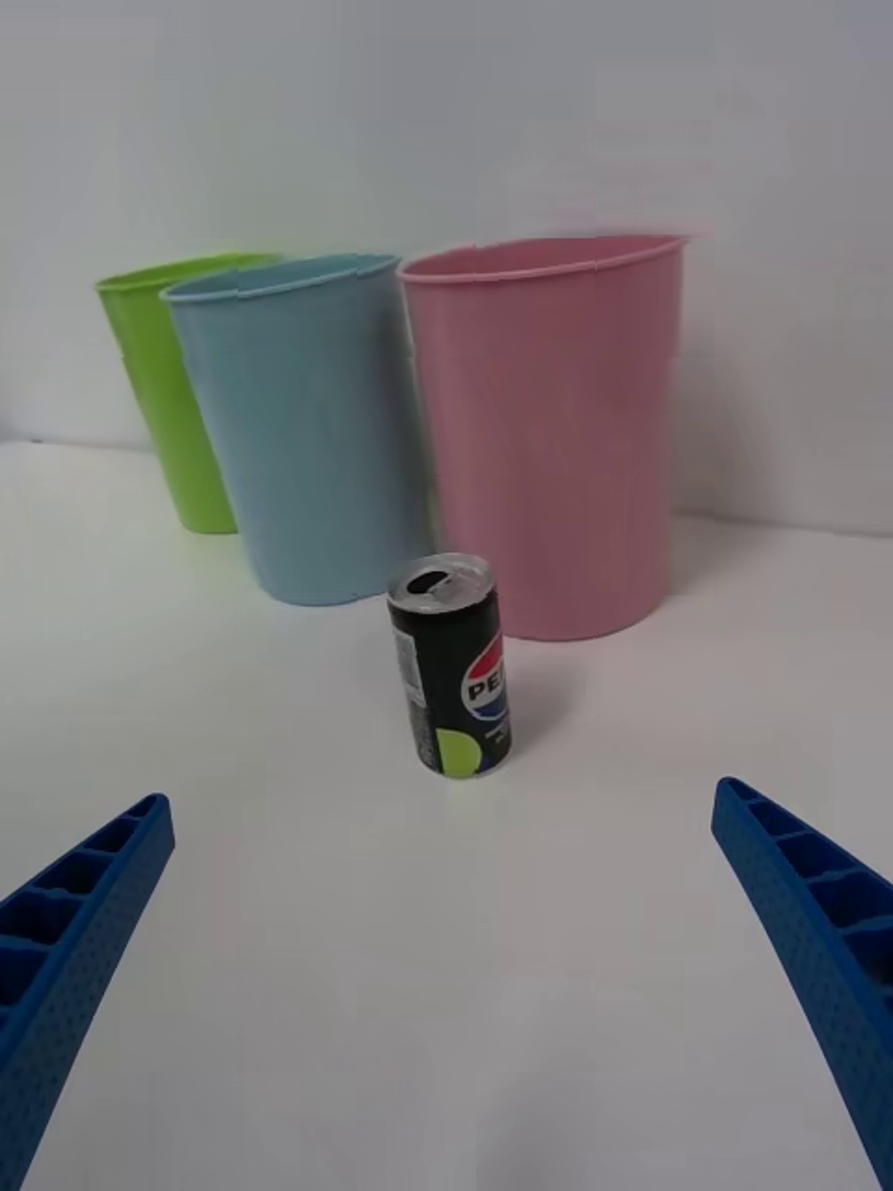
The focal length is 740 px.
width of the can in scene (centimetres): 5.0
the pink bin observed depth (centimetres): 39.5
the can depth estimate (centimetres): 33.7
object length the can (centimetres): 11.4
